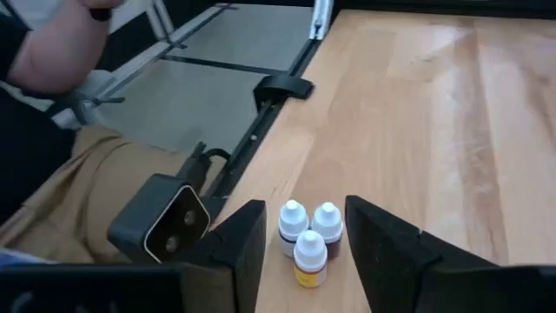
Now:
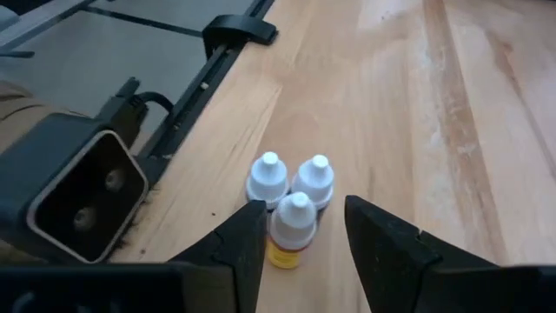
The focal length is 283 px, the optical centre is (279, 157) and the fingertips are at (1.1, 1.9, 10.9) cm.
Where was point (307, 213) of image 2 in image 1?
[318, 244]
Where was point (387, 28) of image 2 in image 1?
[416, 73]
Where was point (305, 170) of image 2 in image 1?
[319, 213]
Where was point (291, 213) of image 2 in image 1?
[307, 244]
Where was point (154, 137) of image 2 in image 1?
[215, 181]
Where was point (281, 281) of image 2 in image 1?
[304, 298]
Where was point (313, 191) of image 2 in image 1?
[325, 229]
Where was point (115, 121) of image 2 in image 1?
[190, 176]
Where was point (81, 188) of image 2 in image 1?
[170, 223]
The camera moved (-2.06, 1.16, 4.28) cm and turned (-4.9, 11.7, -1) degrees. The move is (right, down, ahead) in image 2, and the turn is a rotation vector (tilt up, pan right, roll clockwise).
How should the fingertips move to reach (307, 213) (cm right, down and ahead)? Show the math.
In image 1: (318, 244)
Lens distortion: small
Corrected for the turn = (318, 244) rotated by (4.9, -11.7, 1) degrees = (258, 218)
Disparity in x = 258 - 307 = -49 px
Pixels from centre = 258 - 279 = -21 px
Depth = (focal length * move right - pixels from centre * move ahead) / disparity = (283 * (-2.06) - (-21) * 4.28) / (-49) = (-582.98 - (-89.88)) / (-49) = -493.1 / (-49) = 10.1 cm
Right of the camera = (x - centre x) * depth / focal length = (307 - 279) * 10.1 / 283 = 1.0 cm
Down from the camera = (y - centre y) * depth / focal length = (213 - 157) * 10.1 / 283 = 2.0 cm
From the fingertips = (right, down, depth) - fingertips = (1.0, 2.0, 10.1) - (1.1, 1.9, 10.9) = (-0.1, 0.1, -0.8) cm
Between the fingers? yes
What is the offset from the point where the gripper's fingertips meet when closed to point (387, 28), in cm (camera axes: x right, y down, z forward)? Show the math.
In image 1: (416, 73)
Lens distortion: small
Corrected for the turn = (416, 73) rotated by (4.9, -11.7, 1) degrees = (354, 55)
Disparity in x = 354 - 387 = -33 px
Pixels from centre = 354 - 279 = 75 px
Depth = (focal length * move right - pixels from centre * move ahead) / disparity = (283 * (-2.06) - 75 * 4.28) / (-33) = (-582.98 - 321) / (-33) = -903.98 / (-33) = 27.4 cm
Right of the camera ≈ 10.6 cm
Down from the camera ≈ -12.7 cm
From the fingertips = (right, down, depth) - fingertips = (10.6, -12.7, 27.4) - (1.1, 1.9, 10.9) = (9.5, -14.6, 16.5) cm
Between the fingers? no
